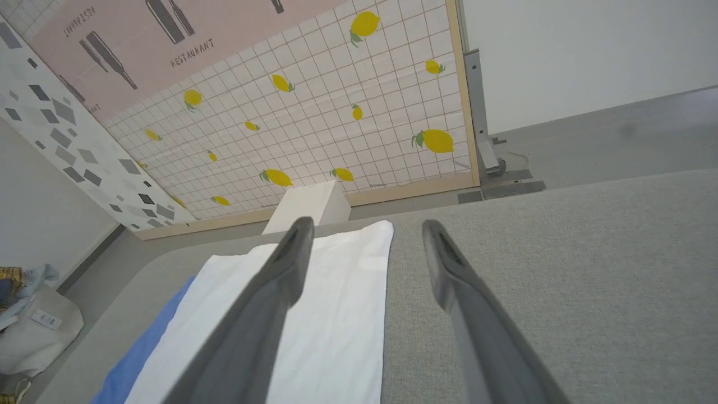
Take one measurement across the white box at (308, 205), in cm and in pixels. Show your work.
Actual span ≈ 26.8 cm
Edges: (274, 211), (346, 199)
Span in pixels = √((346 − 274)² + (211 − 199)²) = 73 px
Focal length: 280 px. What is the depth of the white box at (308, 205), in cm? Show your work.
Depth = focal length × actual span ÷ span in pixels = 280 × 26.8 ÷ 73 = 102.8 cm
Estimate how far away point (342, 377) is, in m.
0.258
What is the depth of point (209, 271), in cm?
47.3
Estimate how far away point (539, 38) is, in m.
0.767
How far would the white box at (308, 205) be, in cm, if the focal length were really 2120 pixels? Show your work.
Depth = focal length × actual span ÷ span in pixels = 2120 × 26.8 ÷ 73 = 778.3 cm
